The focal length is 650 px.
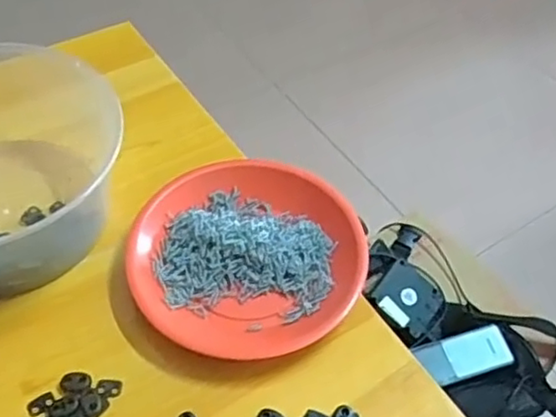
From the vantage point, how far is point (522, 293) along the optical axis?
160.7cm

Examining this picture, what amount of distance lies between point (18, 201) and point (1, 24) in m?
1.522

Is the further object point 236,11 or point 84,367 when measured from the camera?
point 236,11

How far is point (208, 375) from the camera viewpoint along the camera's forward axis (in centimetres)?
50.6

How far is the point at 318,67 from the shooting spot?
1883mm

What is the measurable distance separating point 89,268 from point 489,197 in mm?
1315

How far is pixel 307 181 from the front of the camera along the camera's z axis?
23.09 inches

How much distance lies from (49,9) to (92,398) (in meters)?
1.746

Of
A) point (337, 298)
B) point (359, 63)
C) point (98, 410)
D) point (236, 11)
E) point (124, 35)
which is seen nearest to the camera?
point (98, 410)

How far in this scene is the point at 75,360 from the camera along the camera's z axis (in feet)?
1.662

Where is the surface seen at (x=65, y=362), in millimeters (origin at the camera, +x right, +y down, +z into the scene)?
(-161, 117, 505)

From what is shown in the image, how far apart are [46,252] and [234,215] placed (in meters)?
0.158

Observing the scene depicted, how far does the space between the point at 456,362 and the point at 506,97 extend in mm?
1016

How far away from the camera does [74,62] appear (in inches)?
22.51

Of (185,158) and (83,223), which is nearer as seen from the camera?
(83,223)

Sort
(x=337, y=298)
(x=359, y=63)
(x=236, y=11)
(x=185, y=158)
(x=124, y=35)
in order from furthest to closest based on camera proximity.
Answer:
(x=236, y=11)
(x=359, y=63)
(x=124, y=35)
(x=185, y=158)
(x=337, y=298)

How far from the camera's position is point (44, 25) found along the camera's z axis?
197.1 cm

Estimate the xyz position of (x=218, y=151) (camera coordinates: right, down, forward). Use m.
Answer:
(-0.061, -0.059, 0.664)

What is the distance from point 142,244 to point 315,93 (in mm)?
1413

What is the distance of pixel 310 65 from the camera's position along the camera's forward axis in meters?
1.895

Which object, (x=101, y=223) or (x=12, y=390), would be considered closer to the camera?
(x=12, y=390)

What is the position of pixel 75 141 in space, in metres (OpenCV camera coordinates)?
(-0.193, -0.064, 0.626)

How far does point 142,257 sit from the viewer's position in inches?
21.43
